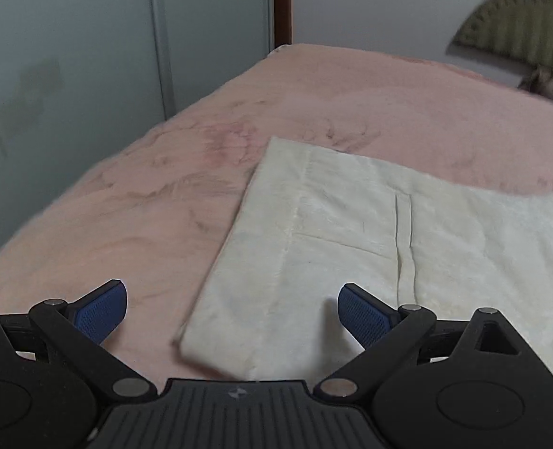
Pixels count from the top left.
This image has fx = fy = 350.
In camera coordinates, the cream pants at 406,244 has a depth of 22.4 cm.
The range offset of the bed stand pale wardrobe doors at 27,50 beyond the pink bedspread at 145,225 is 19.6 cm.
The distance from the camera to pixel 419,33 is 123.2 cm.
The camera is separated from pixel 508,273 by 21.1 cm.
